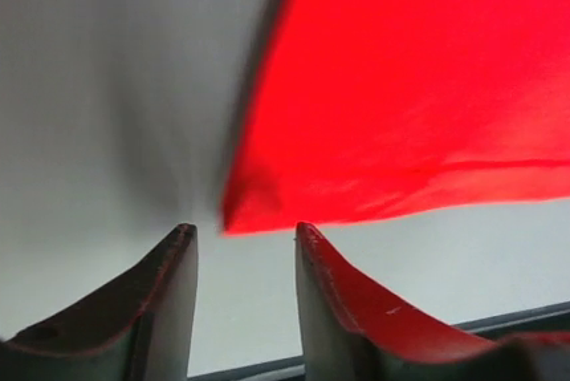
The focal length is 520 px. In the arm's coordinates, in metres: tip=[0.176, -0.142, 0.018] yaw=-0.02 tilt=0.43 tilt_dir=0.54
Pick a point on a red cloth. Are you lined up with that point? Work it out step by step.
Red cloth: pixel (463, 55)
Going straight down, the gripper lands at: (232, 211)
Offset right in the picture ≈ 0.071 m
Offset up in the picture ≈ 0.040 m
Picture right, in the arm's axes = (cos(yaw), sin(yaw)) = (cos(-0.02), sin(-0.02)) = (1.000, -0.020)
Picture up, in the arm's axes = (-sin(yaw), cos(yaw)) = (0.020, 1.000)
Move = offset right · picture right + offset up · picture up = 0.071 · (1.000, -0.020) + 0.040 · (0.020, 1.000) = (0.072, 0.039) m
New position = tip + move = (0.176, -0.142) + (0.072, 0.039) = (0.248, -0.103) m
Distance to move = √(0.072² + 0.039²) = 0.082 m
Lined up (within 0.02 m)? 0.082 ≥ 0.02, so no
